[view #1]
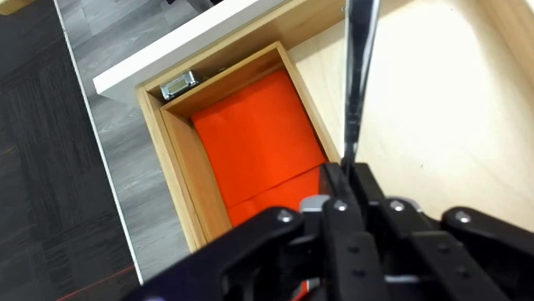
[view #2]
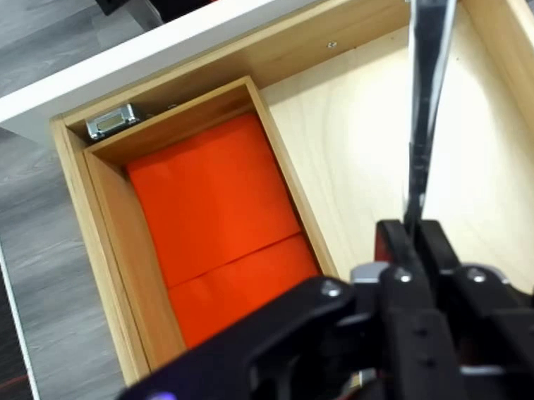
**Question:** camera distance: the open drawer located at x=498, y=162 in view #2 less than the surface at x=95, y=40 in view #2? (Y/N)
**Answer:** Y

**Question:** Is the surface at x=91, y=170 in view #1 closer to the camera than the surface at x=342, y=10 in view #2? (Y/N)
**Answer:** N

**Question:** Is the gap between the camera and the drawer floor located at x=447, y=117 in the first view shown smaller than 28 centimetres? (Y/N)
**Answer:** N

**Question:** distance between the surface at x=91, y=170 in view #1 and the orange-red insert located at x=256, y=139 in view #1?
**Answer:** 121.4 centimetres

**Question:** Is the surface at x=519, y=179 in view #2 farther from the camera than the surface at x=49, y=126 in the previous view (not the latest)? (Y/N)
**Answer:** N

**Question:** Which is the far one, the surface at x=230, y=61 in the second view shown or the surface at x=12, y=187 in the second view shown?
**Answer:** the surface at x=12, y=187 in the second view shown

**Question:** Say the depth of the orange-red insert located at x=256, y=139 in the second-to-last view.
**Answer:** 46.3 centimetres

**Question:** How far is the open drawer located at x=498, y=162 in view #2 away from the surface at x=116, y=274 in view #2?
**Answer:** 32.9 centimetres

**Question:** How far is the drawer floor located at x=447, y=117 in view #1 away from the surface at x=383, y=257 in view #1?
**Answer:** 33.2 centimetres

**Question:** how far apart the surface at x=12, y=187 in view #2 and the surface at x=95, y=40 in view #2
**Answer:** 45.7 centimetres

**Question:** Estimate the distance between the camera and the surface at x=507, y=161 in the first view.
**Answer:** 39.2 centimetres

